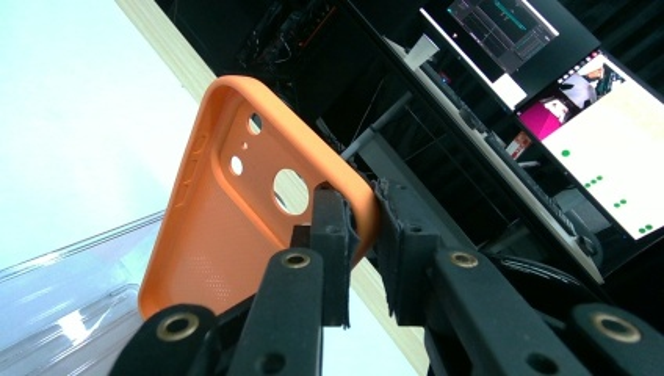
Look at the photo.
Which one is less deep in the scene, the spot at pixel [431, 75] or the spot at pixel [191, 60]? Reply in plain English.
Of the spot at pixel [431, 75] and the spot at pixel [191, 60], nearest the camera position is the spot at pixel [191, 60].
From the camera's viewpoint, is the spot at pixel [141, 107] closer in than the spot at pixel [639, 49]? Return a boolean.
true
The spot at pixel [191, 60] is how far from the spot at pixel [469, 79]? Reply in plain English.
Straight-line distance, the spot at pixel [469, 79] to the spot at pixel [191, 60]: 5.3 feet.
camera to the spot at pixel [454, 41] distance pls
Reply in plain English.
In camera coordinates, the spot at pixel [454, 41] has a depth of 4.5 feet.
If I'm looking through this camera, how far away is the spot at pixel [469, 79]? Reply in plain English.
Along the camera's viewing axis, the spot at pixel [469, 79] is 5.6 feet out.
How much distance lies between the spot at pixel [639, 49] and the spot at pixel [141, 107], point to point? Reply in plain English.
As the crow flies, the spot at pixel [639, 49] to the spot at pixel [141, 107] is 6.4 feet.
